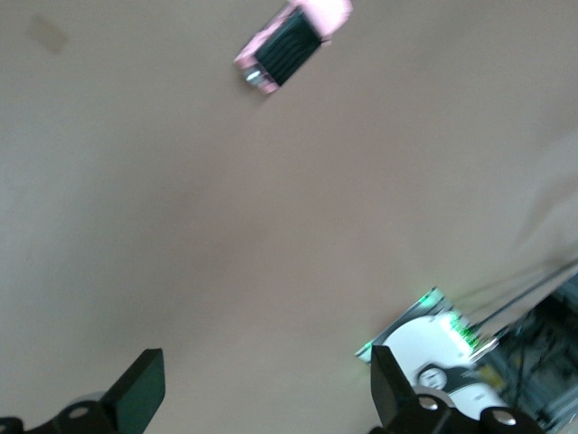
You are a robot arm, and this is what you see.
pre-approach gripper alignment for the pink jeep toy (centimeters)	right by 0.9, then up by 23.5
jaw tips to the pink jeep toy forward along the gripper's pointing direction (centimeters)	23.7
